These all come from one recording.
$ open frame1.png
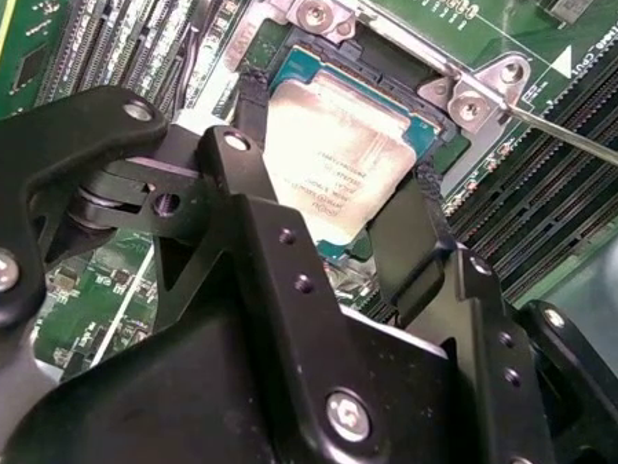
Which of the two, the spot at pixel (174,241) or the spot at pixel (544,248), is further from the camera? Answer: the spot at pixel (544,248)
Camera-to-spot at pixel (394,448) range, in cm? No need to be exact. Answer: 7 cm
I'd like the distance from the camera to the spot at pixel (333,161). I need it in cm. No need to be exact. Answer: 14 cm
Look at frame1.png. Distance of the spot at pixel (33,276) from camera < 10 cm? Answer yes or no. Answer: yes
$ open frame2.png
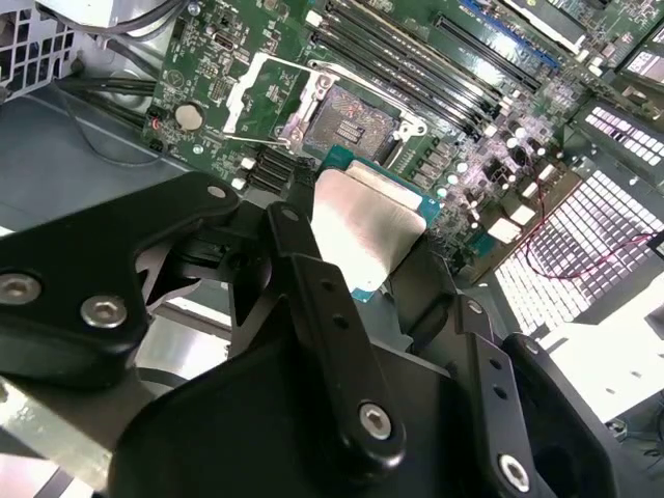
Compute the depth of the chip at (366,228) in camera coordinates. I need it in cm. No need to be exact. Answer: 15 cm
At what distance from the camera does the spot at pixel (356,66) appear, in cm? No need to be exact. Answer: 29 cm
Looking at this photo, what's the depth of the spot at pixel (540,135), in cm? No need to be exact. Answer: 32 cm
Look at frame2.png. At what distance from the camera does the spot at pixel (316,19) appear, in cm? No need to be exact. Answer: 26 cm
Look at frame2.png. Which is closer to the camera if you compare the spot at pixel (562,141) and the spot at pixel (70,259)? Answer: the spot at pixel (70,259)
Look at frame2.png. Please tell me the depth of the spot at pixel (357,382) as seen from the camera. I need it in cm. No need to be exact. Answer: 7 cm
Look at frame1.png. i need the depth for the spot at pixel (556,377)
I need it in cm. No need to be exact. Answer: 11 cm
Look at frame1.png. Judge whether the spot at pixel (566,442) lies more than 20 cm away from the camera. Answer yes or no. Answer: no
